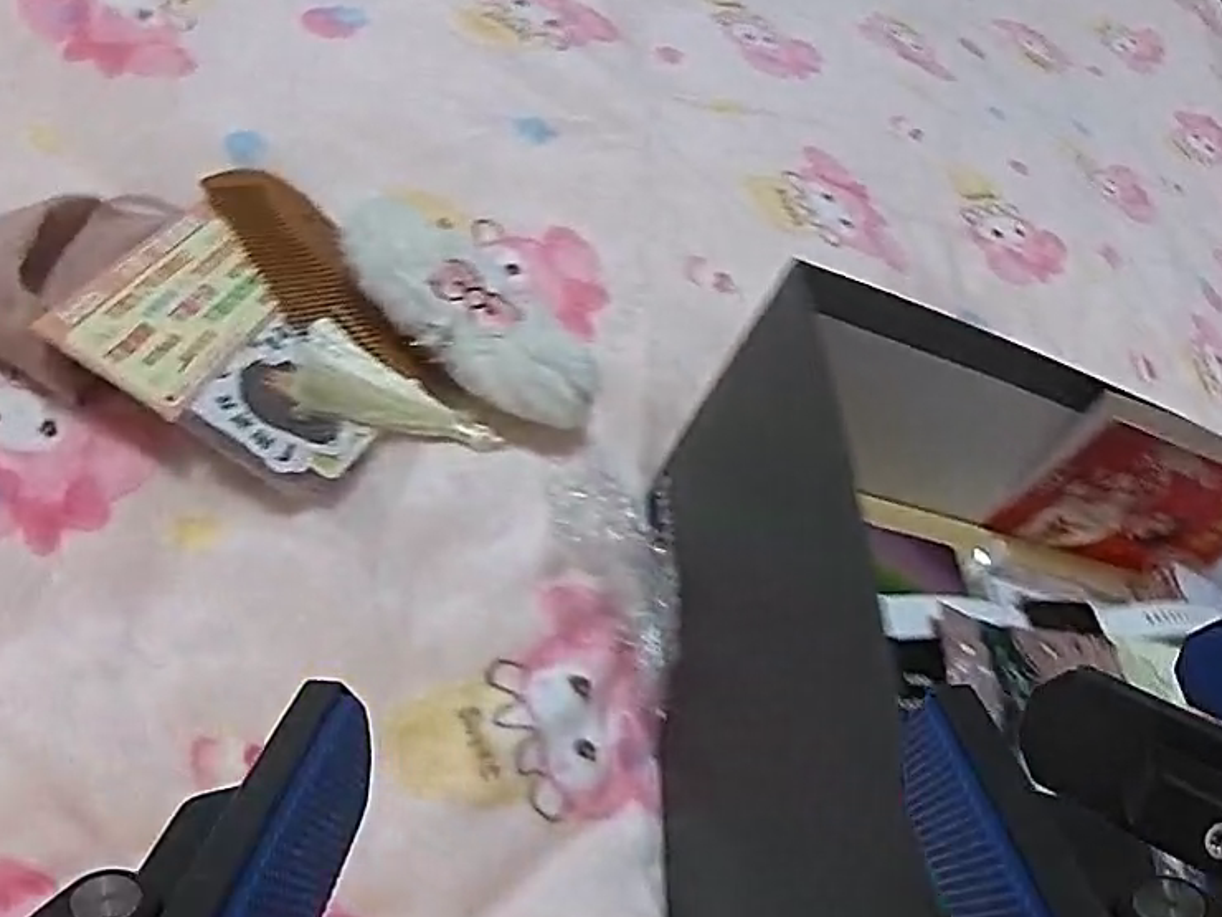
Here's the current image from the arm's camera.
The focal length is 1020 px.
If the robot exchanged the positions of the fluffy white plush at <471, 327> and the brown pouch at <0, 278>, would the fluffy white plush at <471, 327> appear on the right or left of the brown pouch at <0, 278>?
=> Left.
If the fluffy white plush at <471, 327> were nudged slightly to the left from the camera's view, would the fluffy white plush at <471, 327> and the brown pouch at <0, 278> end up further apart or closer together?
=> Closer together.
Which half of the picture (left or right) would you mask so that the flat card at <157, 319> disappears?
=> Left.
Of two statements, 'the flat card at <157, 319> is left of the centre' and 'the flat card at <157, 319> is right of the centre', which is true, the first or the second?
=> The first.
